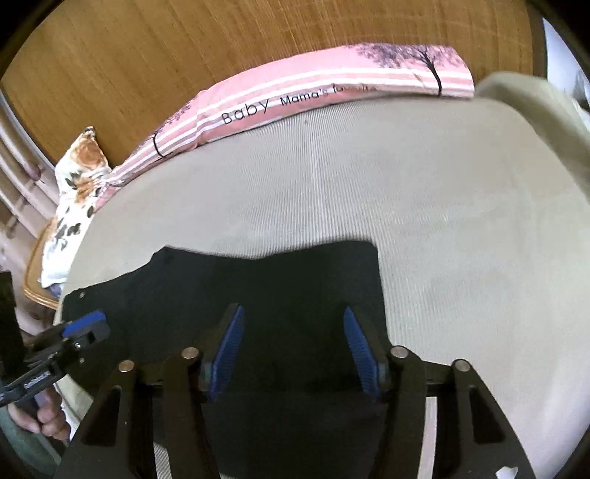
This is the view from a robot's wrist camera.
Query: Is the gap between the camera and the spot at pixel (x=178, y=254) smaller than 40 cm? Answer yes or no.
Result: yes
Query: Is the gap between the camera and the spot at pixel (x=254, y=164) smaller than 51 cm? Answer yes or no.
Result: yes
Query: Is the gap between the camera and the spot at pixel (x=233, y=62) smaller than 70 cm? Answer yes or no.
Result: yes
